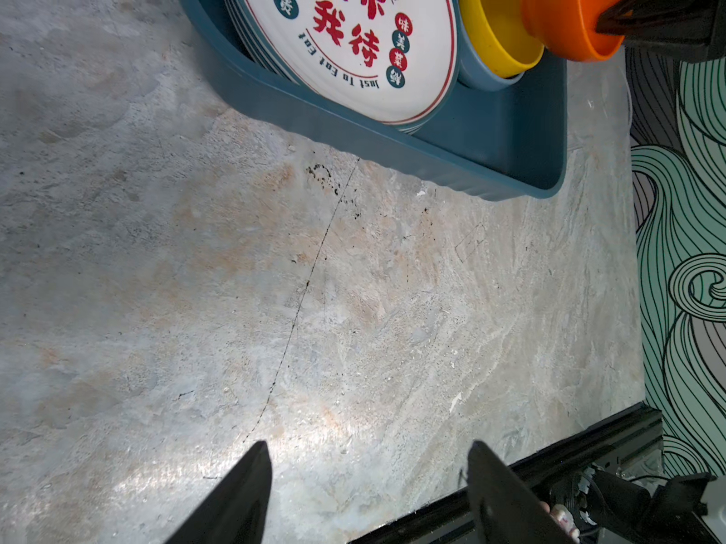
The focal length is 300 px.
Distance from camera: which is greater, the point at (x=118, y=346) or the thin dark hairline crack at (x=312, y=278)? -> The thin dark hairline crack at (x=312, y=278)
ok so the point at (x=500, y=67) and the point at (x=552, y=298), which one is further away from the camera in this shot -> The point at (x=552, y=298)
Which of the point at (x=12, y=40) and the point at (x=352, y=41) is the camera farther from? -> The point at (x=352, y=41)
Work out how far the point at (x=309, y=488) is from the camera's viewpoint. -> 233 mm
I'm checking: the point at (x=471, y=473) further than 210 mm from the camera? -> No
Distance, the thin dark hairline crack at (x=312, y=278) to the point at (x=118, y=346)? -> 127 mm
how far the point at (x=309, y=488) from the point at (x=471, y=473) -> 191 mm
